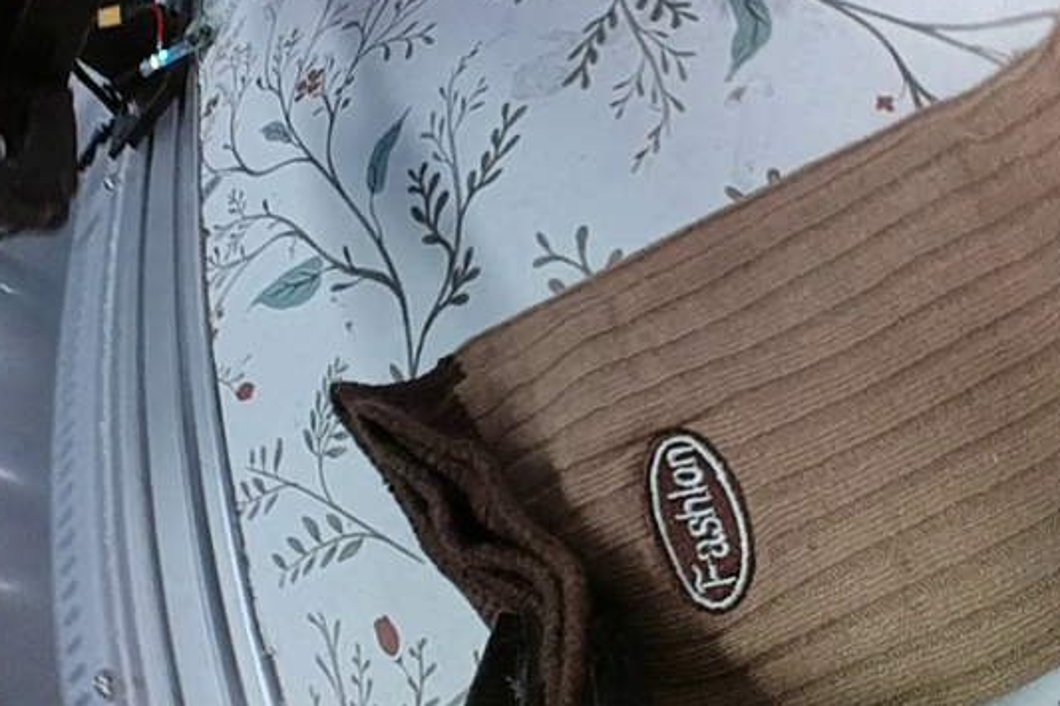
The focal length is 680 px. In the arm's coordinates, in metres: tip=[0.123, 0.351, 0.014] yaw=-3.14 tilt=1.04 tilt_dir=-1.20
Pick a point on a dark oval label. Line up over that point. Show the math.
Dark oval label: pixel (697, 502)
Where the gripper would land: (586, 636)
Error right in the image ≈ 0.023 m
Error up in the image ≈ 0.019 m
Image right, in the arm's axes = (cos(yaw), sin(yaw)) = (cos(-3.14), sin(-3.14)) = (-1.000, -0.002)
Image up, in the arm's axes = (-sin(yaw), cos(yaw)) = (0.002, -1.000)
Move = error right × image right + error up × image up = 0.023 × (-1.000, -0.002) + 0.019 × (0.002, -1.000) = (-0.023, -0.019) m
New position = tip + move = (0.123, 0.351) + (-0.023, -0.019) = (0.100, 0.332) m
Distance to move = √((-0.023)² + (-0.019)²) = 0.030 m
Lined up to begin with (within 0.02 m)? 0.030 ≥ 0.02, so no
